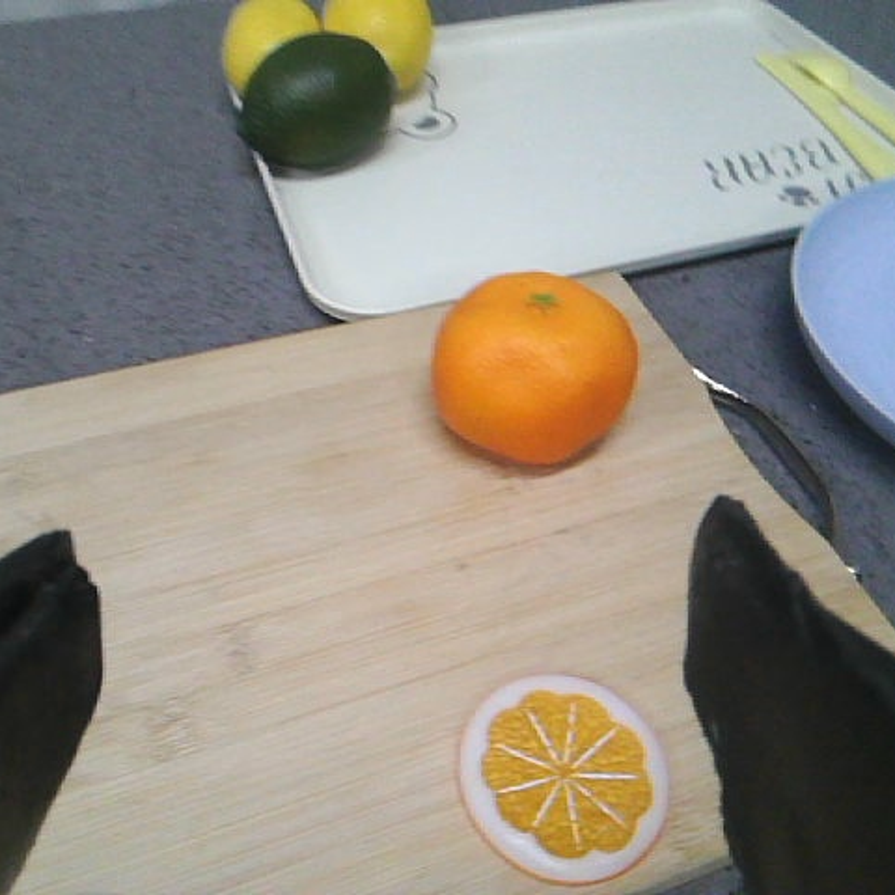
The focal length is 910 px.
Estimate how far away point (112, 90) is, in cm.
56.3
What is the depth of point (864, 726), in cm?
7.5
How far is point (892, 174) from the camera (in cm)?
49.5
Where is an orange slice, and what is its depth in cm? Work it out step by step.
Position in the image: (562, 772)
Opposite edges: (459, 779), (666, 779)
Size in the image = 666 - 459 = 207 px
Actual size ≈ 5.8 cm
Depth = focal length · actual size / size in the image = 910 · 5.8 / 207 = 25.5 cm
